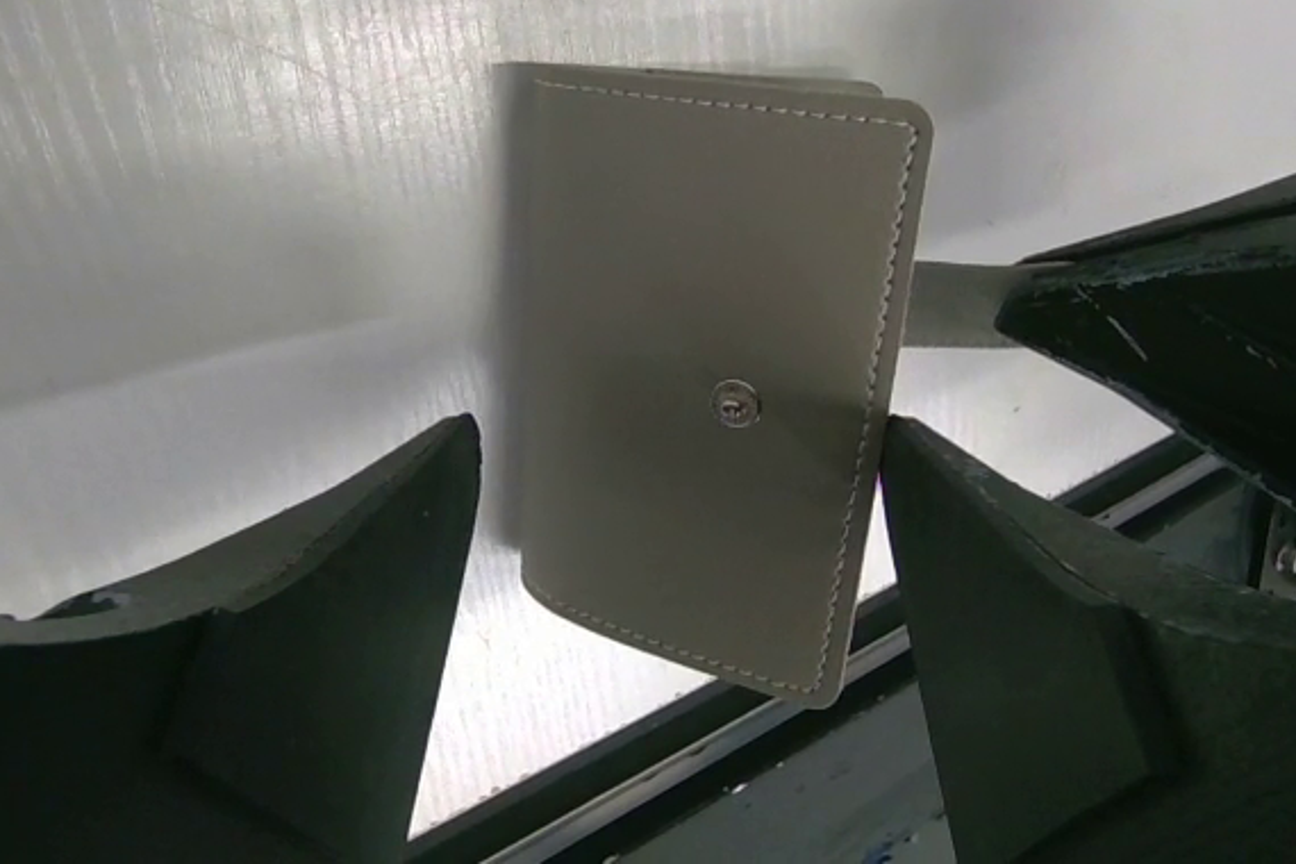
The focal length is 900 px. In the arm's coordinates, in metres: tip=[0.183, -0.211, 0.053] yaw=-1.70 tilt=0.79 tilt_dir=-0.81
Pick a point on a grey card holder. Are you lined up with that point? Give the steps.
Grey card holder: at (710, 248)
Spot straight below the gripper: (619, 410)
Gap right in the image ≈ 0.011 m
Gap up in the image ≈ 0.030 m
Image right, in the arm's axes = (cos(yaw), sin(yaw)) = (cos(-1.70), sin(-1.70)) = (-0.129, -0.992)
Image up, in the arm's axes = (-sin(yaw), cos(yaw)) = (0.992, -0.129)
Move = gap right * image right + gap up * image up = 0.011 * (-0.129, -0.992) + 0.030 * (0.992, -0.129) = (0.028, -0.015) m
New position = tip + move = (0.183, -0.211) + (0.028, -0.015) = (0.211, -0.226) m
Distance to move = sqrt(0.028^2 + (-0.015)^2) = 0.032 m
Lined up (within 0.02 m)? 0.032 >= 0.02, so no
